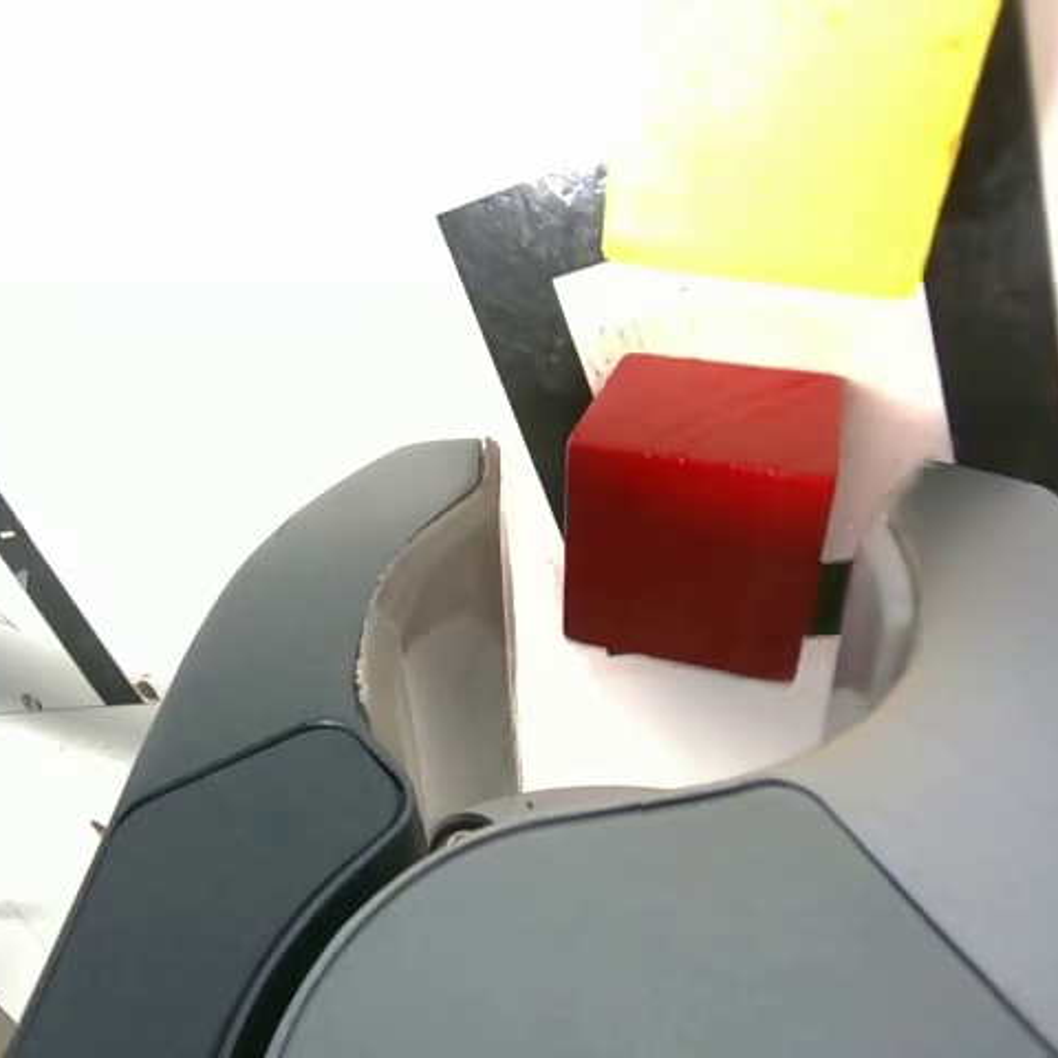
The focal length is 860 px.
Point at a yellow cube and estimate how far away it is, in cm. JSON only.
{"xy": [799, 133], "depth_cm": 10.4}
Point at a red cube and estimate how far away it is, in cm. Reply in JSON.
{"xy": [699, 516], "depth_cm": 13.0}
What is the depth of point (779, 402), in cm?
14.2
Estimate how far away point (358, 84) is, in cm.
15.8
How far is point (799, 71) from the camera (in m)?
0.101
